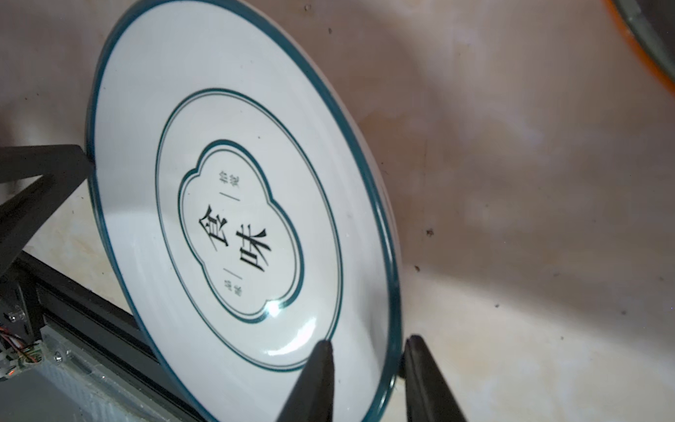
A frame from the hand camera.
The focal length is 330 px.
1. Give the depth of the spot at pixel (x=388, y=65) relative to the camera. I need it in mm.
That's 109 mm.
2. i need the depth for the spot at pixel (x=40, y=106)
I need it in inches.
Looks like 9 in.
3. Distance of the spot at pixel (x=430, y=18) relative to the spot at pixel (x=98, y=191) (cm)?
Approximately 18 cm.
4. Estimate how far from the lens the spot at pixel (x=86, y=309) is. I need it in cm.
I'd say 30 cm.
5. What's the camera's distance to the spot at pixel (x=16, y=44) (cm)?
22 cm or so.
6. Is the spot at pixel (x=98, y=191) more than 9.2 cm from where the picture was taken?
Yes.
